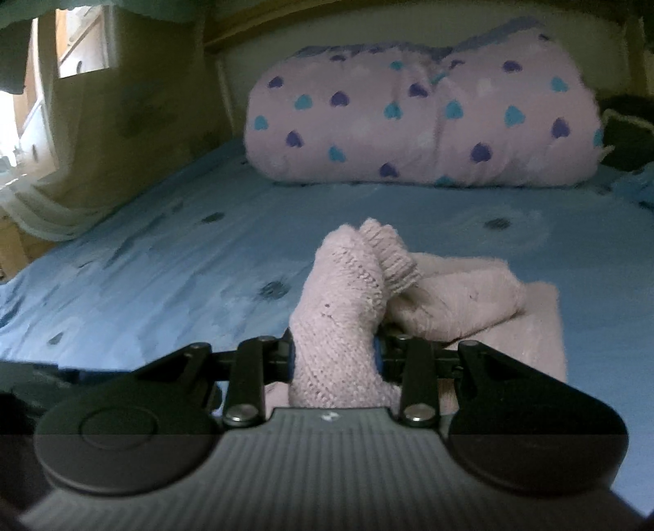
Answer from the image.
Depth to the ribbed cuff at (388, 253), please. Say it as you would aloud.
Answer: Fourteen centimetres.
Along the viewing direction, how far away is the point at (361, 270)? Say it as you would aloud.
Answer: Thirteen centimetres.
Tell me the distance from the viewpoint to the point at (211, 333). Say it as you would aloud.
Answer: Thirty-two centimetres.
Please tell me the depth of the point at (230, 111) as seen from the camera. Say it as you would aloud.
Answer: One hundred thirty-two centimetres.
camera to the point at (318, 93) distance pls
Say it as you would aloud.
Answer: Sixty-three centimetres.
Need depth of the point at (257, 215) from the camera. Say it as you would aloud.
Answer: Sixty-five centimetres.
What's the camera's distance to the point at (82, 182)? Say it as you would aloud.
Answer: Sixty-nine centimetres.
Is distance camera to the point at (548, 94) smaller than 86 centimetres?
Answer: Yes.
